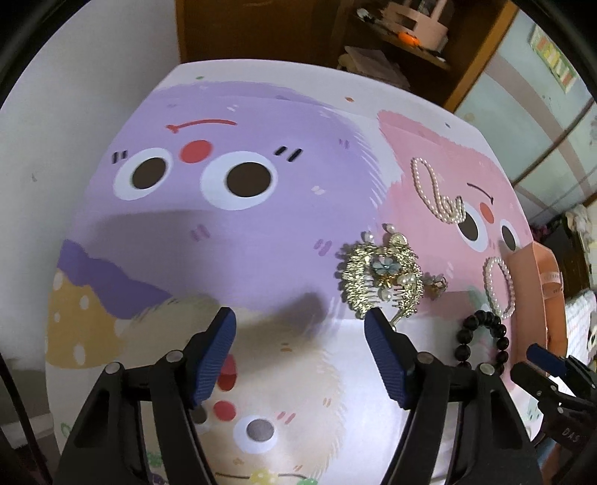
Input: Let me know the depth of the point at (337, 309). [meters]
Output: 0.156
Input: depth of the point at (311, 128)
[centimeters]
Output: 22.6
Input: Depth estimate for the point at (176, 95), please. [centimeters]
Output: 22.8
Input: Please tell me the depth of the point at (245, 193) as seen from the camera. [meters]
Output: 0.181
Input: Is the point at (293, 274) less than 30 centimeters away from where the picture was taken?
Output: Yep.
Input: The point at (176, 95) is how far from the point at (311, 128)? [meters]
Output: 0.198
